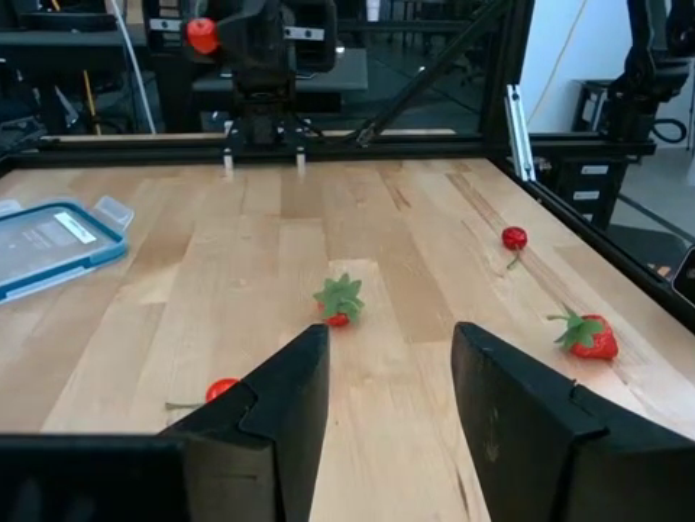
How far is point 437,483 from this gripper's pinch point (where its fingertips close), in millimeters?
177

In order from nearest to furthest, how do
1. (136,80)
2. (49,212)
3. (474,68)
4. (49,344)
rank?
1. (49,344)
2. (49,212)
3. (474,68)
4. (136,80)

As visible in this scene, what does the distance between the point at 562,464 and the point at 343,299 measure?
29.8 cm

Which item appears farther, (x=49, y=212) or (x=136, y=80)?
(x=136, y=80)

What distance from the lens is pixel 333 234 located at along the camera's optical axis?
20.21 inches

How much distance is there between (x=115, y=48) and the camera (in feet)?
3.120

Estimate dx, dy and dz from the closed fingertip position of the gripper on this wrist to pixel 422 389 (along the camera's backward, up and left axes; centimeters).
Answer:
(-20.3, -6.5, -4.0)

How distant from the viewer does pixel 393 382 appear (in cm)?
31.8

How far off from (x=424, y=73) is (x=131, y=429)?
1.996ft

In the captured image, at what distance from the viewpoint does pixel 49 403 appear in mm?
295

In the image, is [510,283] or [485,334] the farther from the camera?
[510,283]

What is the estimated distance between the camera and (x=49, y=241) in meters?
0.471

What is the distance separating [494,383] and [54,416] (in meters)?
0.300

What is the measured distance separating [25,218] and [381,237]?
394 mm

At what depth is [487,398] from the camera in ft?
0.279

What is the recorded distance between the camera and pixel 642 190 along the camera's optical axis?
309.9 centimetres

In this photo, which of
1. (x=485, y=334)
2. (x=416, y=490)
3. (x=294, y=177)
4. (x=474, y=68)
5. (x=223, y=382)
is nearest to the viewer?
(x=485, y=334)

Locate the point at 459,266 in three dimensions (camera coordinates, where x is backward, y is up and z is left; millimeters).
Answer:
(-456, -5, -109)

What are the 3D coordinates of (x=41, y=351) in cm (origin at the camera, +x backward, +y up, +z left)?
(-33.7, -6.6, 22.2)

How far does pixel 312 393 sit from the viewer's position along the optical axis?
80 millimetres

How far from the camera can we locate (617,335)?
364 mm

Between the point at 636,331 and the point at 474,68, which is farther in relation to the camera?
the point at 474,68

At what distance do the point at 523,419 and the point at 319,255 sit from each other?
1.325 ft

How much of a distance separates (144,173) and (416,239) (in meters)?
0.416

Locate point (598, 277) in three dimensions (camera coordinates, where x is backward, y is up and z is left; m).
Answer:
(-0.441, -0.016, -0.239)

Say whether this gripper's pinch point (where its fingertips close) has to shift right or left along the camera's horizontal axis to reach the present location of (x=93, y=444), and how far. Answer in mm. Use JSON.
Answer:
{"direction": "left", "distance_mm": 30}

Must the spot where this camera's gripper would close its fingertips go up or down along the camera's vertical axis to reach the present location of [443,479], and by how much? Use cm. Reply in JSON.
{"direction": "down", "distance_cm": 9.9}
